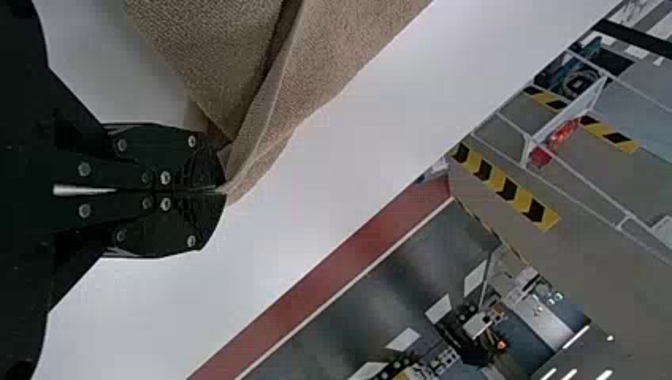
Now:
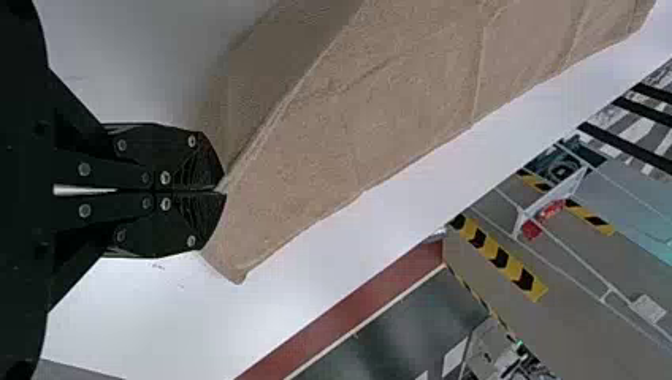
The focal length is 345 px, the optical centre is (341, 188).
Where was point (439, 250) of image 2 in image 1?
[446, 185]
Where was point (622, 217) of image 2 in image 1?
[647, 131]
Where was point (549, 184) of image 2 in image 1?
[563, 101]
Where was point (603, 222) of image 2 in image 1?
[624, 138]
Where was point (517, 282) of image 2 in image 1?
[527, 214]
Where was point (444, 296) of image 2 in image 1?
[457, 227]
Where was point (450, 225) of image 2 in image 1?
[453, 158]
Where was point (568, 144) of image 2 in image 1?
[586, 50]
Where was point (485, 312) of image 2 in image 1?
[503, 235]
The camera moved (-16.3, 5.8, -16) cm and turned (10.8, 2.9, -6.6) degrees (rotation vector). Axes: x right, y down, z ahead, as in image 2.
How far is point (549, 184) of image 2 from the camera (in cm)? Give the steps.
Match in image 1: (563, 101)
Lens distortion: small
Without the rotation = (563, 101) rotated by (-10.8, -2.9, 6.6) degrees = (539, 193)
Disparity in x = 539 − 549 = -10 px
Pixels from centre = 539 − 341 = 198 px
Depth = (focal length × move right − pixels from centre × move ahead) / disparity = (345 × (-16.3) − 198 × (-16)) / (-10) = (-5623.5 − (-3168)) / (-10) = -2455.5 / (-10) = 245.6 cm
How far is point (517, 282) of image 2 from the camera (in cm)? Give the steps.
Match in image 1: (527, 214)
Lens distortion: small
Without the rotation = (527, 214) rotated by (-10.8, -2.9, 6.6) degrees = (504, 300)
Disparity in y = 300 − 282 = 18 px
Pixels from centre = 300 − 188 = 112 px
Depth = (focal length × move down − pixels from centre × move ahead) / disparity = (345 × 5.8 − 112 × (-16)) / 18 = (2001 − (-1792)) / 18 = 3793 / 18 = 210.7 cm
